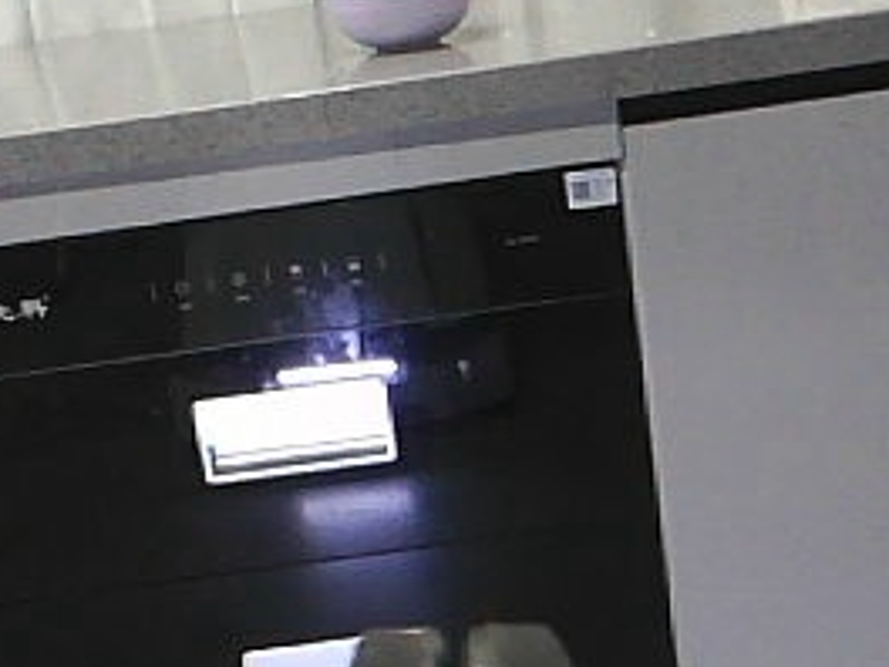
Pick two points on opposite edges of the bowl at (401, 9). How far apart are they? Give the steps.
True span ≈ 11.0 cm
Opposite edges: (335, 19), (465, 0)
Apparent span = √((465 - 335)² + (19 - 0)²) = 131 px
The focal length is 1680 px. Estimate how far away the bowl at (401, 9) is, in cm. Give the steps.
Depth = focal length × true span / apparent span = 1680 × 11.0 / 131 = 141.1 cm
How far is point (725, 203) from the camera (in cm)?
132.8
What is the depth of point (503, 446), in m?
1.400
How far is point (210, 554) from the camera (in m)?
1.436
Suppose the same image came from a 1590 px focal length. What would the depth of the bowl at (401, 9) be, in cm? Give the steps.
Depth = focal length × true span / apparent span = 1590 × 11.0 / 131 = 133.5 cm
